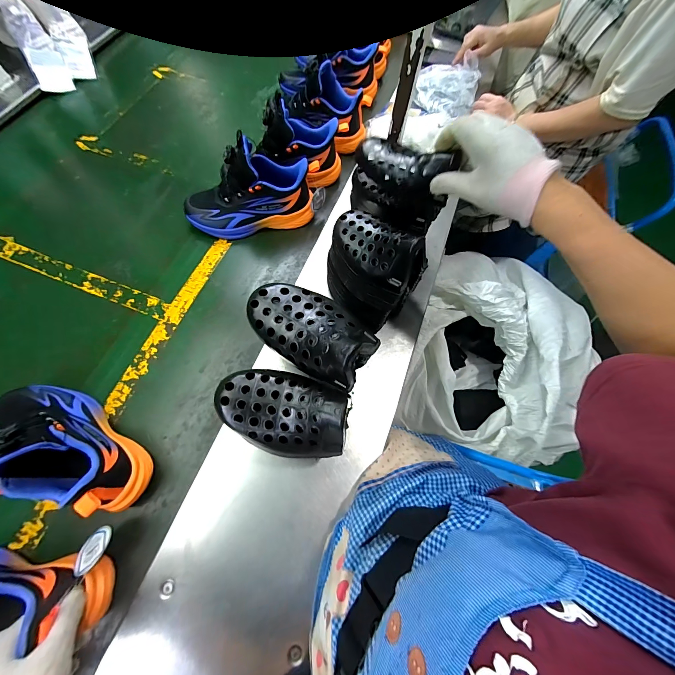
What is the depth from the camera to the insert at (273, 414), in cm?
30.8
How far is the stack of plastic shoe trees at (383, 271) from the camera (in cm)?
44.3
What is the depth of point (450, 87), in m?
0.70
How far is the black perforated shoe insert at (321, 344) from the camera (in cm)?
30.4
